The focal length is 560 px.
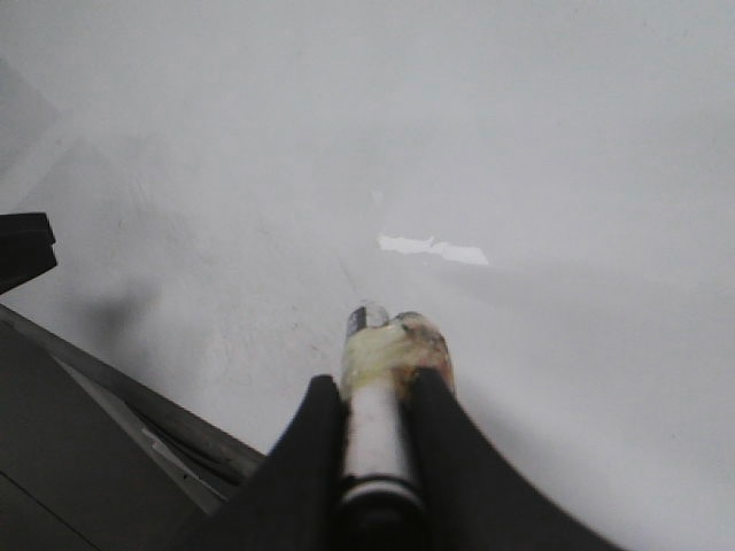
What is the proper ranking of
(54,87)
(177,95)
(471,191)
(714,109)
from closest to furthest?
(714,109) < (471,191) < (177,95) < (54,87)

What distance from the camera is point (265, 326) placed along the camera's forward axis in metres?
0.35

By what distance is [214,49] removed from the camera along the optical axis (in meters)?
0.37

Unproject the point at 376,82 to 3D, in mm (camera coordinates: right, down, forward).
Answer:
(2, -92, 287)

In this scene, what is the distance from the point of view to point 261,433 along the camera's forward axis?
35.9cm

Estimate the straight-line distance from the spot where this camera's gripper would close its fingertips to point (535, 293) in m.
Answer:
0.14

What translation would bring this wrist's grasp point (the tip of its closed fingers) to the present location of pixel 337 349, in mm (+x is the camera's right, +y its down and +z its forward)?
(-20, 16, 196)

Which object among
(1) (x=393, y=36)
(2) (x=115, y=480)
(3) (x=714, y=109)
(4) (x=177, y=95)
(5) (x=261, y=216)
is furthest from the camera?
(2) (x=115, y=480)

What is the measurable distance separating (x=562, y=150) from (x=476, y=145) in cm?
4.0

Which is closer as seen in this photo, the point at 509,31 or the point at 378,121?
the point at 509,31

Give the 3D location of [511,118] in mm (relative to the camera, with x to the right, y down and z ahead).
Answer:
(59, -62, 241)

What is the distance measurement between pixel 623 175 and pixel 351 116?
0.469 ft

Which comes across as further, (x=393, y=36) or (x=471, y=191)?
(x=393, y=36)

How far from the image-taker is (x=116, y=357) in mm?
482

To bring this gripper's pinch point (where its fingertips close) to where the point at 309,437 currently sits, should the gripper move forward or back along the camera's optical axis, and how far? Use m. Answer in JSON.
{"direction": "back", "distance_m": 0.031}

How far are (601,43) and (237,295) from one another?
0.26m

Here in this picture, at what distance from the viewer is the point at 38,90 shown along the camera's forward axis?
0.55 metres

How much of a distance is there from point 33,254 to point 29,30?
1.241 feet

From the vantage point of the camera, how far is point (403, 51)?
275 mm

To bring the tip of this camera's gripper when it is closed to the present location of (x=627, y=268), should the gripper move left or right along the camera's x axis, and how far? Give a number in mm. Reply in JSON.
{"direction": "right", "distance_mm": 95}

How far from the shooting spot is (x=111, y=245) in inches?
18.47

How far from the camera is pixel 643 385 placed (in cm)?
21.0

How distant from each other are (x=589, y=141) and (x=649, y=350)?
8.2 centimetres

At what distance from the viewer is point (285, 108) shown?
329 mm

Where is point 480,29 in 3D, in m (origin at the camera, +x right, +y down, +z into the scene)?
(0.048, -0.103, 0.249)

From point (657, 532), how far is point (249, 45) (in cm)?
32.4
